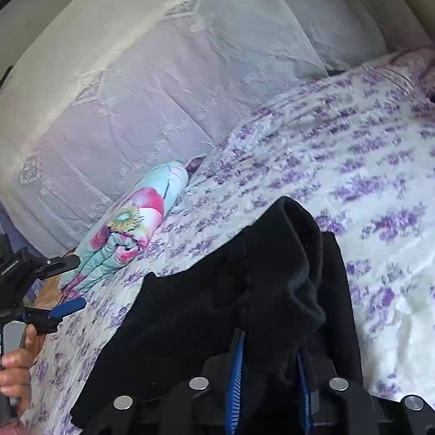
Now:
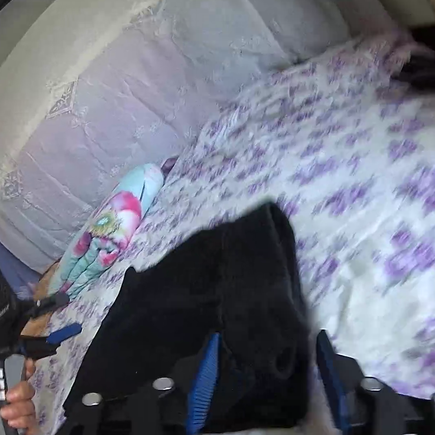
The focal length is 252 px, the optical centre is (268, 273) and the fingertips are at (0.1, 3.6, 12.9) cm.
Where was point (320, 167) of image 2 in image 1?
[364, 186]
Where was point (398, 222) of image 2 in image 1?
out of view
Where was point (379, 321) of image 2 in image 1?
out of view
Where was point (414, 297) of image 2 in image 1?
out of view
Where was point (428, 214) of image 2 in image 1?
out of view
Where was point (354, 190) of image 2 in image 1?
[404, 216]
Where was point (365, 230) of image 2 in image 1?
[420, 262]
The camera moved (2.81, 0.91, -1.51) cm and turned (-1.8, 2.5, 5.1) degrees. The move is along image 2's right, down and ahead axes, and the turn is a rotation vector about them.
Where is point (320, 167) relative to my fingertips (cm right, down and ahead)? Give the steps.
In image 1: (364, 186)
Lens distortion: too large to triangulate
Depth by eye ≈ 29.0 cm
Right of the camera ≈ 6.5 cm
Down from the camera ≈ -13.3 cm
Offset = (right, down, depth) - fingertips = (6.5, -13.3, 29.0) - (0.1, 3.6, 12.9) = (6.4, -16.9, 16.1) cm
Between the fingers? no
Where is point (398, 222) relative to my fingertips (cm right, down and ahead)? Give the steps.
In image 1: out of view, so can't triangulate
Depth by eye ≈ 16.3 cm
Right of the camera ≈ 9.5 cm
Down from the camera ≈ -3.7 cm
Offset = (right, down, depth) - fingertips = (9.5, -3.7, 16.3) - (0.1, 3.6, 12.9) = (9.4, -7.3, 3.4) cm
Between the fingers? no
